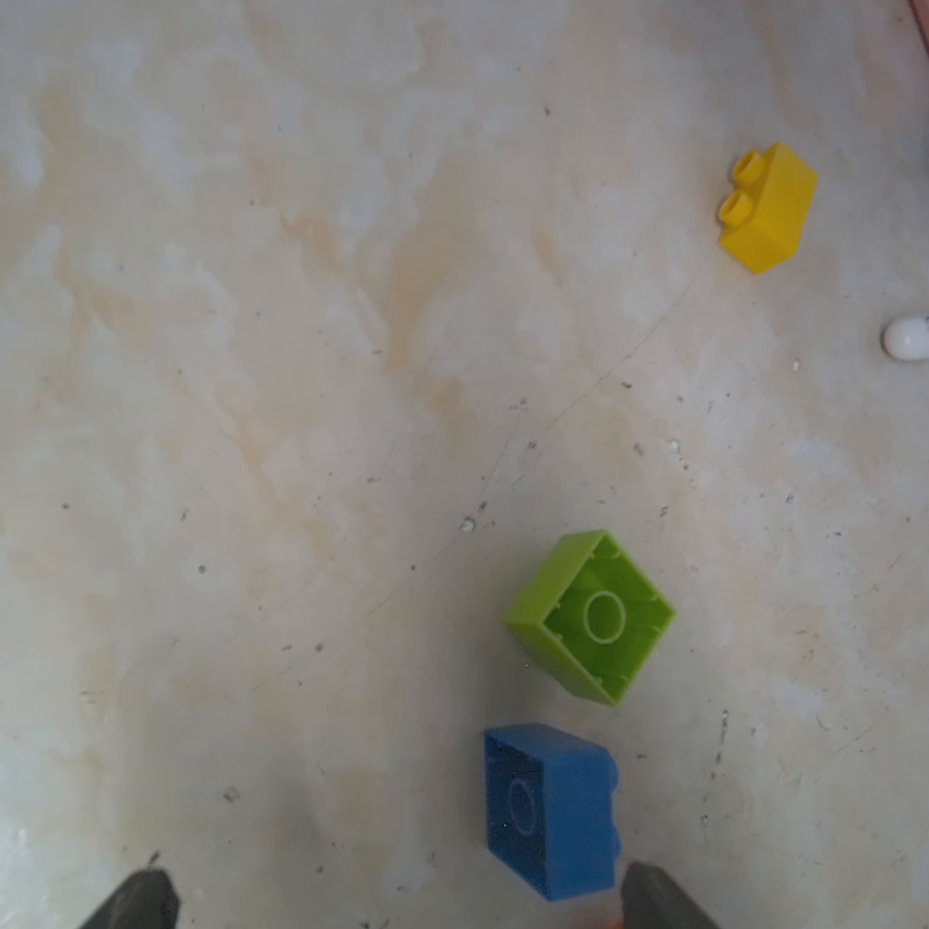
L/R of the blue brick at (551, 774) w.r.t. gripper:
right
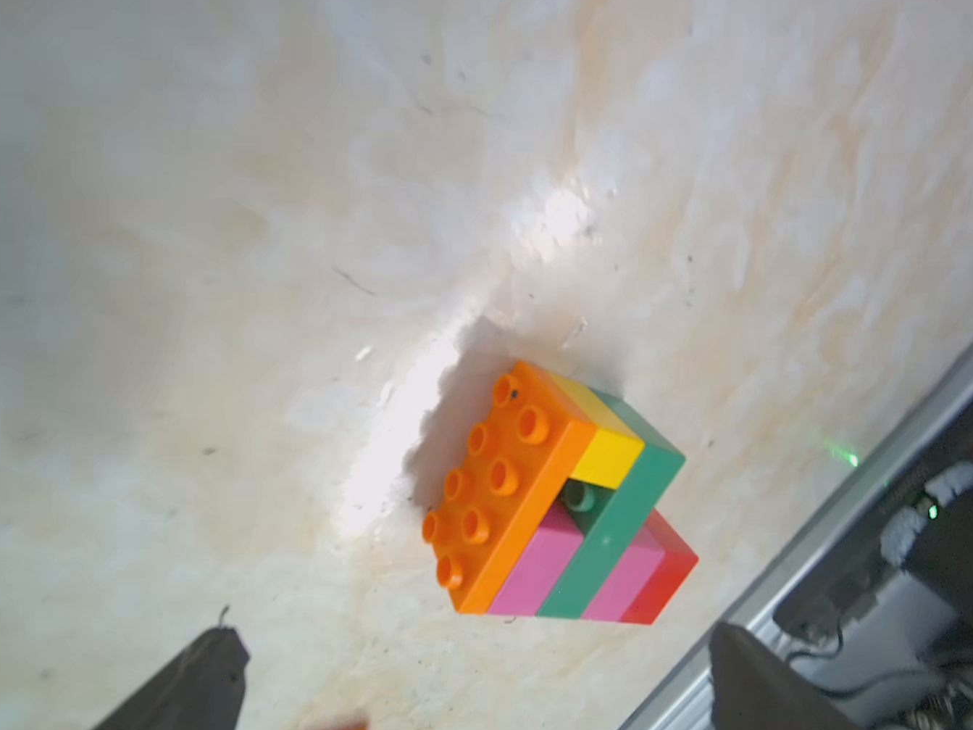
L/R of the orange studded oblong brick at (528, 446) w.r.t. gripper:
right
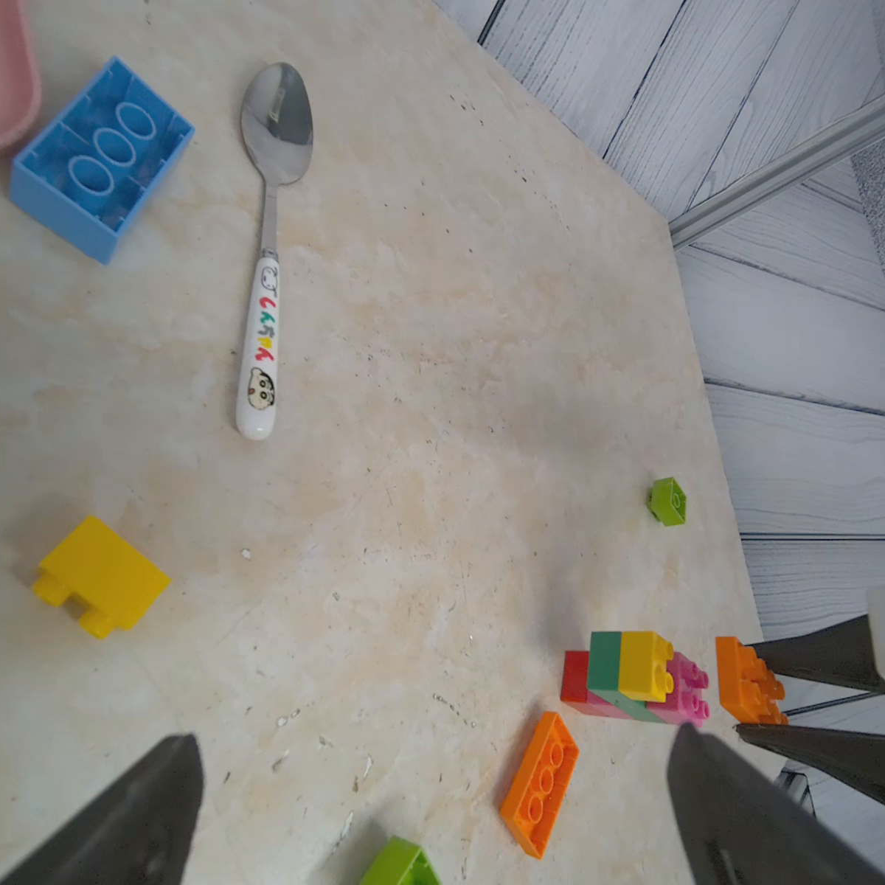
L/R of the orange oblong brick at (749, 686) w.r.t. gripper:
right
